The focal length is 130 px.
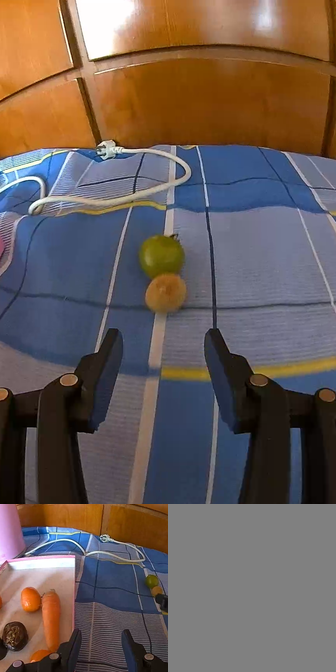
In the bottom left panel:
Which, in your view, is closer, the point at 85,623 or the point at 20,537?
the point at 85,623

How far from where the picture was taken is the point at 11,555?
296 mm

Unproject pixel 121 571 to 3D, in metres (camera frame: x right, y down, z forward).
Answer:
(0.088, -0.039, 0.287)

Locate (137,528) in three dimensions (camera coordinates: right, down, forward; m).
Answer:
(0.192, -0.227, 0.401)

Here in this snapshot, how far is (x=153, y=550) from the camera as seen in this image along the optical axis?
40.6 cm

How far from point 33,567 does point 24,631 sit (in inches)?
6.94

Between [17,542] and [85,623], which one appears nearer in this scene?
[85,623]

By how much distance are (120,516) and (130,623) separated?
1.228ft

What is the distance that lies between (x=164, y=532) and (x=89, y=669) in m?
0.51

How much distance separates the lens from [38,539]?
0.43 meters

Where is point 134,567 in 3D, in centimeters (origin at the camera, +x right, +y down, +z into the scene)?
(12.8, -5.4, 30.4)

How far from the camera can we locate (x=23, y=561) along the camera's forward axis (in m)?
0.28

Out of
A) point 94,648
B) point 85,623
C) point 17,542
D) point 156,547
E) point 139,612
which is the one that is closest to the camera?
point 94,648

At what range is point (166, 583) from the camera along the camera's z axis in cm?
27.3

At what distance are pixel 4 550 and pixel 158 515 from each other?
20.27 inches

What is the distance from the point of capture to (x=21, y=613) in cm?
18.9

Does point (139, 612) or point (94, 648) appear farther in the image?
point (139, 612)

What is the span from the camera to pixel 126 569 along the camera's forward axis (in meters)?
0.29

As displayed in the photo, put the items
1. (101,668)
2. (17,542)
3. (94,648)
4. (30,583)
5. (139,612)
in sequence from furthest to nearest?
(17,542) → (30,583) → (139,612) → (94,648) → (101,668)

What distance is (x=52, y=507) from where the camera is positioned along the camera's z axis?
38.1 cm

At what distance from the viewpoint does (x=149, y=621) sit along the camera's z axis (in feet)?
0.63

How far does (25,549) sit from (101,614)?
30.9 centimetres

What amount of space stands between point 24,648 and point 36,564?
0.19 meters
